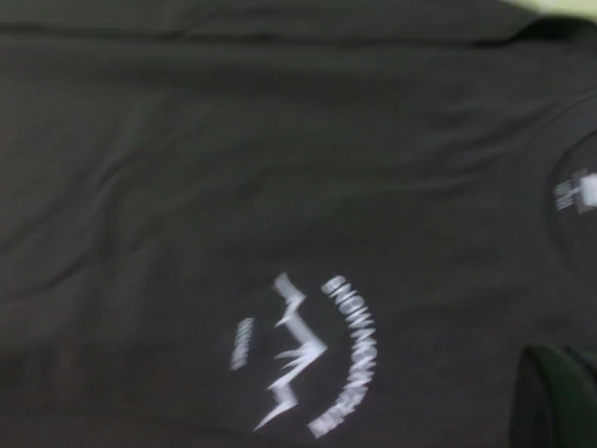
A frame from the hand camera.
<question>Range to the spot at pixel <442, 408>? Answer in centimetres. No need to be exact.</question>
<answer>Close to 34 cm.</answer>
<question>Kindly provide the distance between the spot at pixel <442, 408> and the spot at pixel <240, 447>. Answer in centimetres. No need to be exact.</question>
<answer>Roughly 10 cm in a straight line.</answer>
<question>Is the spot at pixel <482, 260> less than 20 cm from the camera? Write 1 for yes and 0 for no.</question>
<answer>0</answer>
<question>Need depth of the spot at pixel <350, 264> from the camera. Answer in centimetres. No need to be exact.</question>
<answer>The camera is 39 cm from the spot at pixel <350, 264>.</answer>
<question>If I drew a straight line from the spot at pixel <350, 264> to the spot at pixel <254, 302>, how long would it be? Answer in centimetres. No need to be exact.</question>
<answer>It's about 6 cm.</answer>
